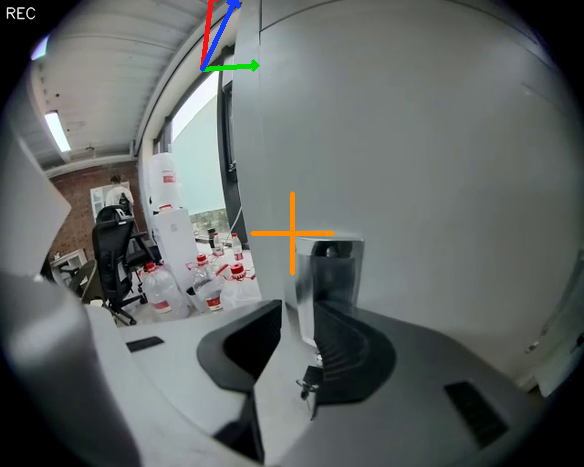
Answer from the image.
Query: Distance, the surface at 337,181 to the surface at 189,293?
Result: 1345 mm.
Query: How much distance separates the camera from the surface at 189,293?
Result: 922 mm.
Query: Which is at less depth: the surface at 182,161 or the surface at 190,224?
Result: The surface at 190,224.
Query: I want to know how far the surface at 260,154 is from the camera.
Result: 99 mm.
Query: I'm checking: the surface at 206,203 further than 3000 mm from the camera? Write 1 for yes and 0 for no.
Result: 0
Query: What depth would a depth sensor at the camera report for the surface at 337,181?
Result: 68 mm.
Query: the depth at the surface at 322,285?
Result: 98 mm.
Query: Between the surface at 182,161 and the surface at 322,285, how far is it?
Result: 2377 mm.
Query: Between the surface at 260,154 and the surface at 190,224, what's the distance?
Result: 1252 mm.
